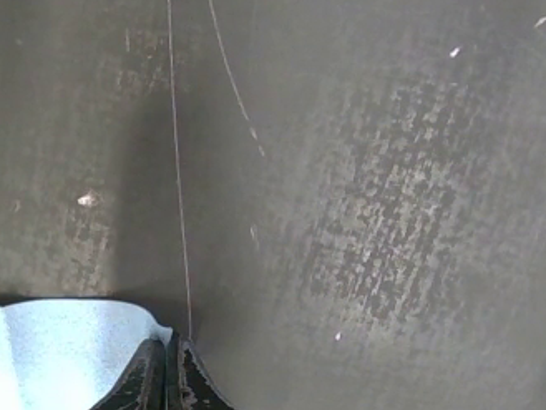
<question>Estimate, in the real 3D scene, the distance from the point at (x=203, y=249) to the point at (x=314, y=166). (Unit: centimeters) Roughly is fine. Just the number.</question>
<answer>3</answer>
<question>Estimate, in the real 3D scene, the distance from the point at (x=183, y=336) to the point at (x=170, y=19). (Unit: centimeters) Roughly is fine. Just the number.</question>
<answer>7</answer>
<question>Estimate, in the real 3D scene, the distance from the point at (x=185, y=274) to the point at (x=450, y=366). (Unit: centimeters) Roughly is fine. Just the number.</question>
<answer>6</answer>
